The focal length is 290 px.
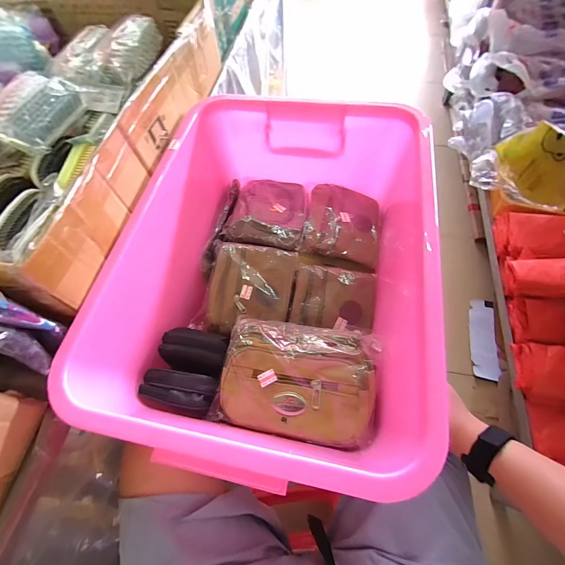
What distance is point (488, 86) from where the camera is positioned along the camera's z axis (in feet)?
4.283

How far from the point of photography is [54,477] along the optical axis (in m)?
0.700

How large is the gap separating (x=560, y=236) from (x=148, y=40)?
3.948ft

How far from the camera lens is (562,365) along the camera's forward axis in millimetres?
777

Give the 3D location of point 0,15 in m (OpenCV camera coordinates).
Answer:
(-0.562, -0.533, 0.576)

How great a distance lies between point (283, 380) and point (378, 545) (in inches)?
8.78

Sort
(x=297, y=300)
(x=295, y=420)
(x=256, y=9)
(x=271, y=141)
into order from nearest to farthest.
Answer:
(x=295, y=420) < (x=297, y=300) < (x=271, y=141) < (x=256, y=9)

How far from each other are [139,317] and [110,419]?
0.164 m

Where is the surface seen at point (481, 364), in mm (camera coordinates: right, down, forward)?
(699, 287, 1016)

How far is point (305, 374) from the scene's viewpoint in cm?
39.5

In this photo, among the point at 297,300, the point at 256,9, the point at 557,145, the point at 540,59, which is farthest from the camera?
the point at 540,59

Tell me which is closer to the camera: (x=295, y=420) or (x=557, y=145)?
(x=295, y=420)

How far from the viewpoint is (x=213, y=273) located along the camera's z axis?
0.520 metres

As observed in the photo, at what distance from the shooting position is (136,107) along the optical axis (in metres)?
0.403

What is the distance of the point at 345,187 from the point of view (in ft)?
2.020

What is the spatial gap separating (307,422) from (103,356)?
26.8 centimetres

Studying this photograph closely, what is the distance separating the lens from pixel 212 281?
20.18 inches

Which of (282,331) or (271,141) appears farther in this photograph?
(271,141)

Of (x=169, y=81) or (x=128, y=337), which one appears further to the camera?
(x=169, y=81)

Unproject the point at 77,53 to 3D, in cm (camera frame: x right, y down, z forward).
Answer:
(-37.8, -42.3, 53.4)

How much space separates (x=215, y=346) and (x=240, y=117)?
41.2 centimetres

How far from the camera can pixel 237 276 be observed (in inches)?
20.03

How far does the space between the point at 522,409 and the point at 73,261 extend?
3.600 ft
